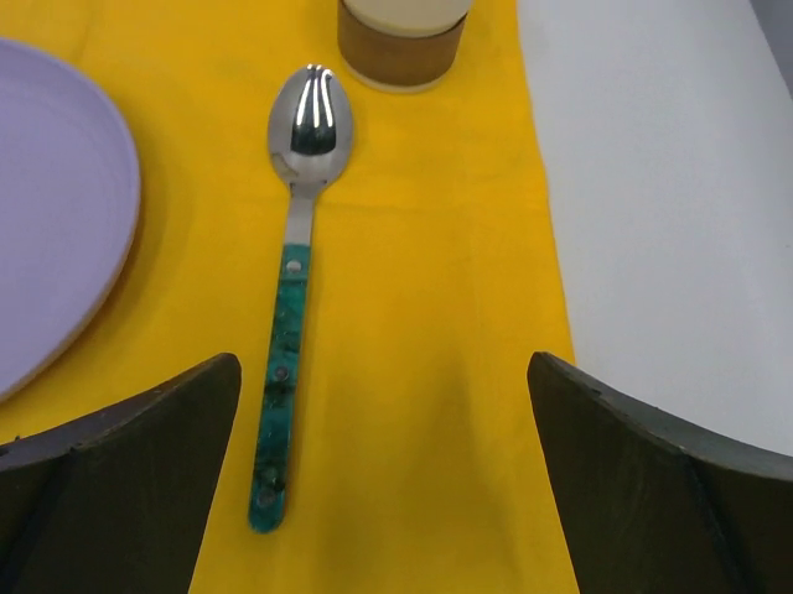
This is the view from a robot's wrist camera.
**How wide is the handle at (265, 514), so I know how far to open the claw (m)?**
It's about 0.012 m across.

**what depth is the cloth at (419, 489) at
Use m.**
0.186 m from the camera.

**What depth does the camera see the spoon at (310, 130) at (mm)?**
Looks like 228 mm.

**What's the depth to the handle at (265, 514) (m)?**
Approximately 0.172 m.

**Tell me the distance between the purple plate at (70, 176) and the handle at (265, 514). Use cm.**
That's roughly 17.3 cm.

